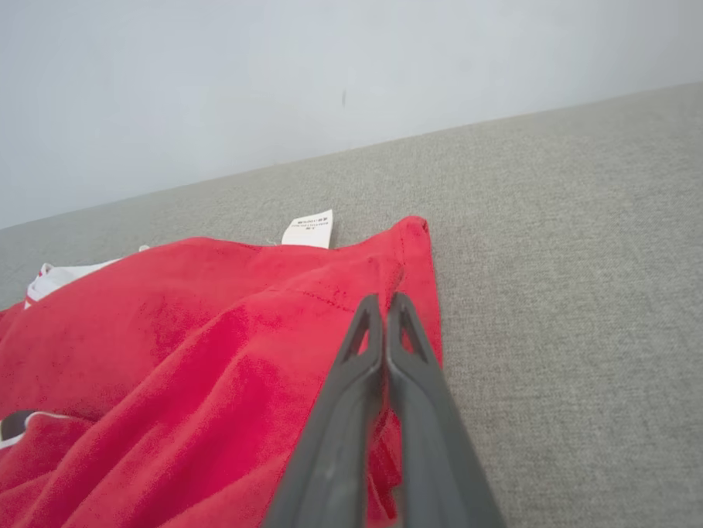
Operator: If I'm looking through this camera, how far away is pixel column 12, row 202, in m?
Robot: 0.653
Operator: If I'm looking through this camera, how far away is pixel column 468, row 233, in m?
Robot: 0.199
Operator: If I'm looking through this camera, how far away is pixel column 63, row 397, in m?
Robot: 0.161
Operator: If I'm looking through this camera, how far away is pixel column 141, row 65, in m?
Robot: 0.485
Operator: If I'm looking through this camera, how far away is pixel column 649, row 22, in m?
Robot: 0.366
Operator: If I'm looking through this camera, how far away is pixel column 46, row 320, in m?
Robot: 0.178
